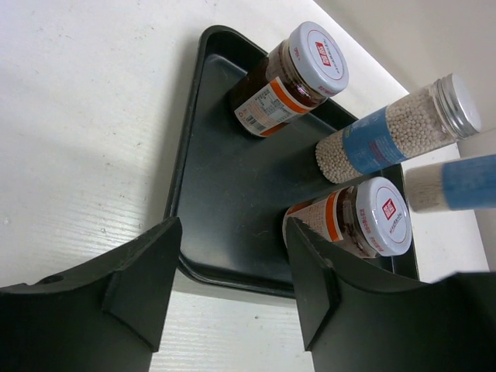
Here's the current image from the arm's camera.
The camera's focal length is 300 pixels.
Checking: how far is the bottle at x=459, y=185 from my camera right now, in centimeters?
It's roughly 32.4 centimeters from the lens.
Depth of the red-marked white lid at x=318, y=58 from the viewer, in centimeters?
Approximately 22.9 centimeters.
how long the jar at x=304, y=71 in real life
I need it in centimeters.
My estimate is 10.4 centimeters.
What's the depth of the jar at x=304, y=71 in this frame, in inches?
It's roughly 8.9 inches from the lens.
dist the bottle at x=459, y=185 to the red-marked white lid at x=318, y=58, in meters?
That's roughly 0.223 meters.
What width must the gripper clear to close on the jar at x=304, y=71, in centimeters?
Probably around 5.9 centimeters.
